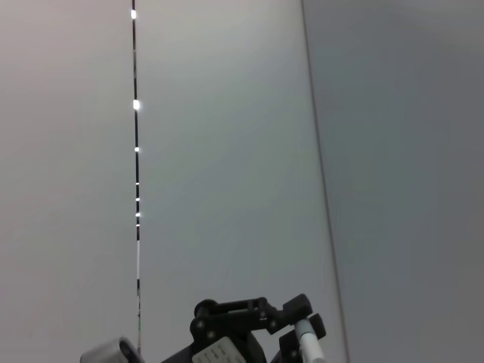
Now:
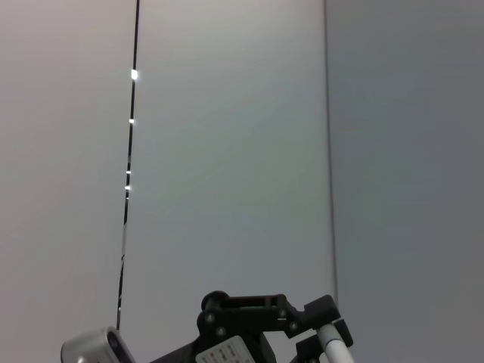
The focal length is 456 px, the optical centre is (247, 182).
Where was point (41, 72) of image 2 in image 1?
[51, 111]
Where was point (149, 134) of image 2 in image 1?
[154, 160]
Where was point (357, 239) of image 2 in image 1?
[354, 241]
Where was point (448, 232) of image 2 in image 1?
[433, 227]
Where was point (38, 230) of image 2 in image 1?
[58, 256]
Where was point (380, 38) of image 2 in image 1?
[358, 55]
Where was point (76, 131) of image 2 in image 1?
[86, 163]
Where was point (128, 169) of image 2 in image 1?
[137, 195]
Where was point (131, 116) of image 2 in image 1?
[136, 144]
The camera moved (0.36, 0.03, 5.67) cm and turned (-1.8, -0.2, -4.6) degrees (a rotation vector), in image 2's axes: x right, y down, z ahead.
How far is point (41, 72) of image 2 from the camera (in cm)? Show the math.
Same point in image 1: (51, 111)
Lens distortion: small
Corrected for the turn = (51, 111) rotated by (1.8, 0.2, 4.6) degrees = (59, 81)
Parallax in x = 59 - 41 = 18 px
Pixels from centre = 59 - 247 = -188 px
Depth = (focal length * move right - pixels from centre * move ahead) / parallax = (456 * 0.36 - (-188) * 5.67) / 18 = (164.16 - (-1065.96)) / 18 = 1230.12 / 18 = 68.3 cm
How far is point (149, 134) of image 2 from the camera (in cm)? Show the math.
Same point in image 1: (154, 160)
Lens distortion: small
Corrected for the turn = (154, 160) rotated by (1.8, 0.2, 4.6) degrees = (158, 138)
Parallax in x = 158 - 149 = 9 px, too small to triangulate
Depth: about 73.3 cm
